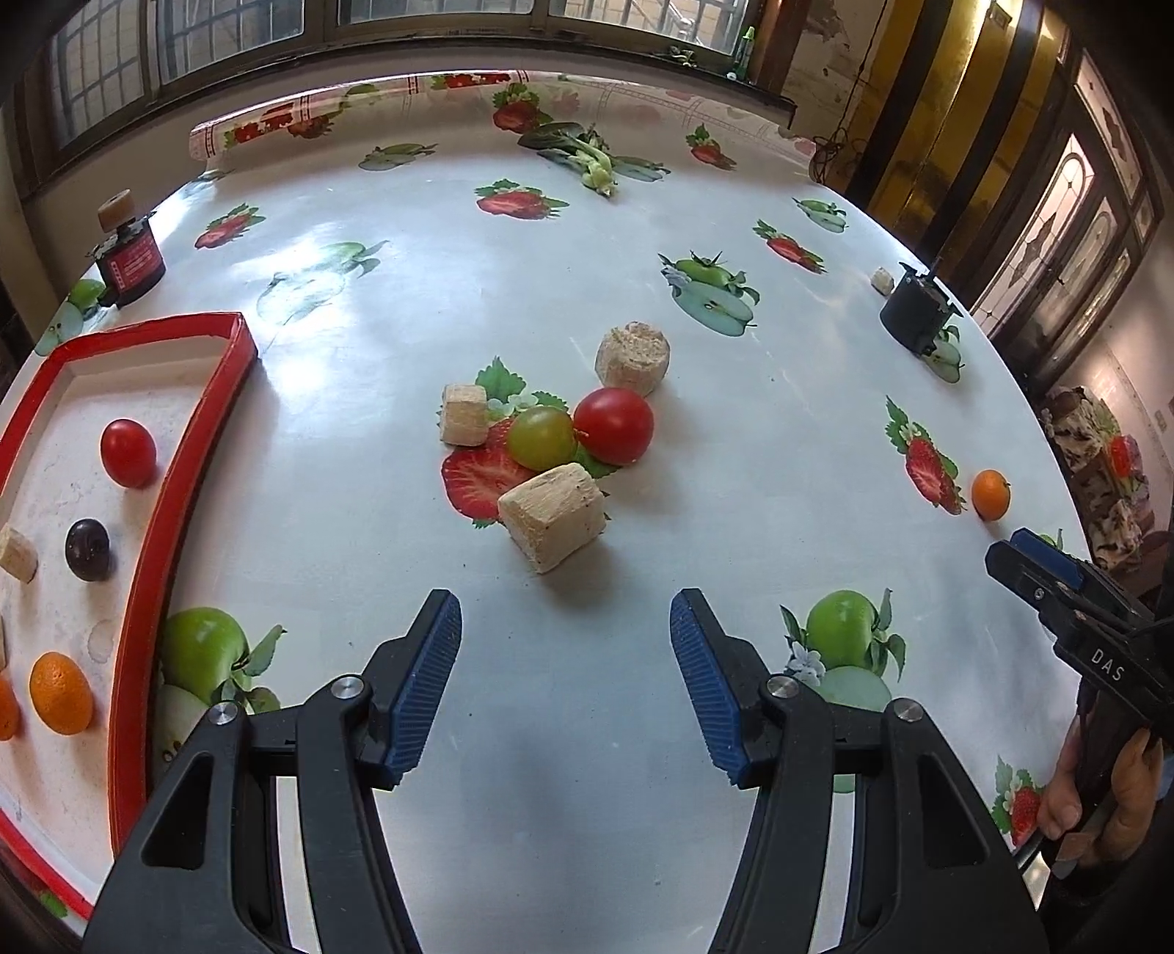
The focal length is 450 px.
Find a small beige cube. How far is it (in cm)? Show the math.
Location: (464, 413)
Opposite edges: (465, 384), (465, 446)
Size in pixels = 446 - 384 = 62 px
Actual size: about 2.5 cm
Depth = focal length * actual size / size in pixels = 450 * 2.5 / 62 = 18.1 cm
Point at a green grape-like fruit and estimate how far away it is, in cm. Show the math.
Location: (541, 437)
Opposite edges: (507, 449), (571, 427)
Size in pixels = sqrt((571 - 507)^2 + (449 - 427)^2) = 68 px
Actual size: about 2.7 cm
Depth = focal length * actual size / size in pixels = 450 * 2.7 / 68 = 17.9 cm
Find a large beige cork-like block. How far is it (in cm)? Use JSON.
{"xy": [555, 516], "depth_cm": 14.7}
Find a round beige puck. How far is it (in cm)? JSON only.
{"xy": [633, 354], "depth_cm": 19.4}
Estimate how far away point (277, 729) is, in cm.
6.4
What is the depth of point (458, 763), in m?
0.123
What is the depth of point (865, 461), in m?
0.221
